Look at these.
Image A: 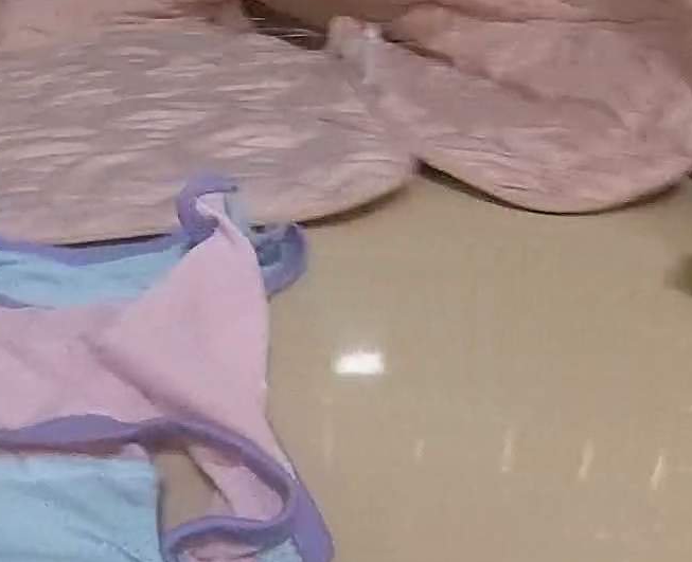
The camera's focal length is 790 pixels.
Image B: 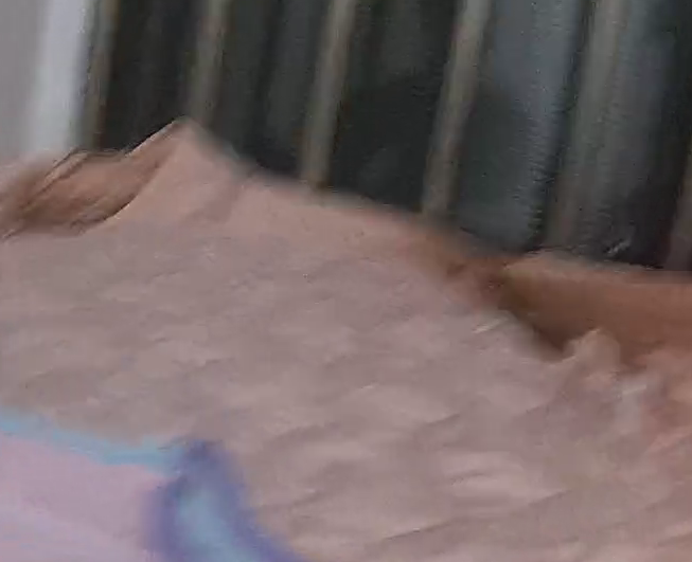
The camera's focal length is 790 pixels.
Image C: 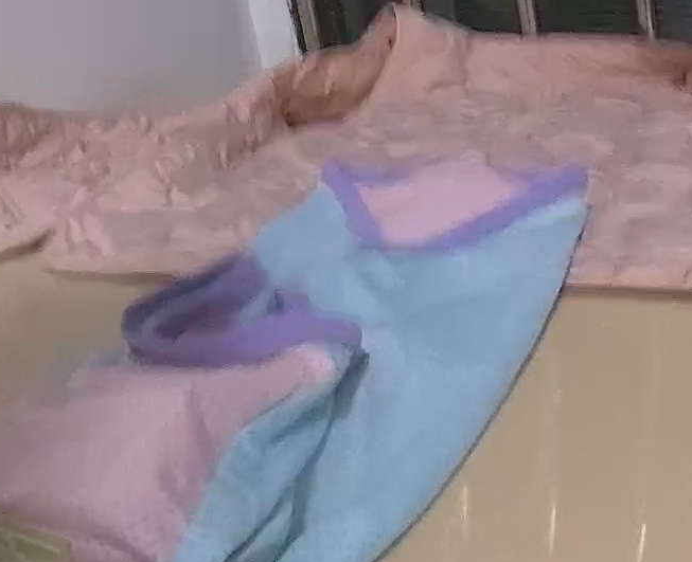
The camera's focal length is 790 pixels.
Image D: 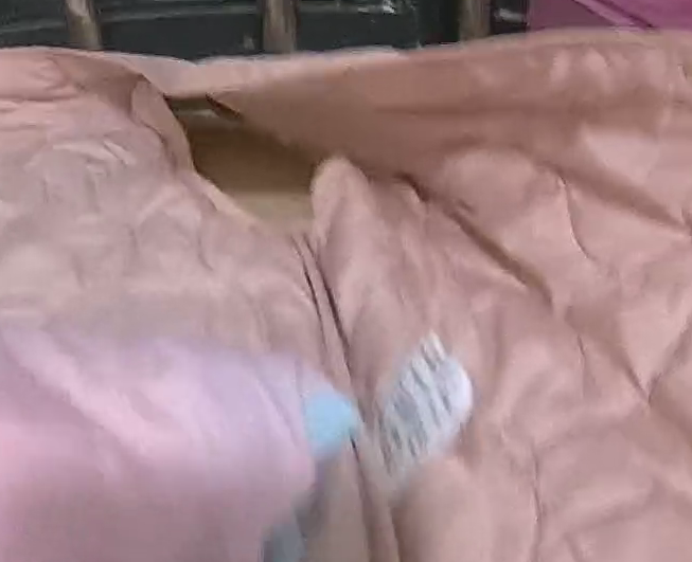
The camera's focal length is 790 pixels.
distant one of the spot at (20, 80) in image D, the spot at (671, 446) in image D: The spot at (20, 80) in image D
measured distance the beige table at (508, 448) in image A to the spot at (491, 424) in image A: 0.4 in
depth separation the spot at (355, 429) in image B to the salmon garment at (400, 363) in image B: 4.4 in
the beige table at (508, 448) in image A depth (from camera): 8.7 in
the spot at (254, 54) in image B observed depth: 33.7 in
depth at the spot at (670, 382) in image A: 9.8 in
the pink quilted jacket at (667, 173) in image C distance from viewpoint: 17.9 in
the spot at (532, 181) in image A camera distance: 15.2 in
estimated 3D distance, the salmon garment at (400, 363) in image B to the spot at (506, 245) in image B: 14.8 in
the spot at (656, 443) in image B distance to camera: 17.6 in
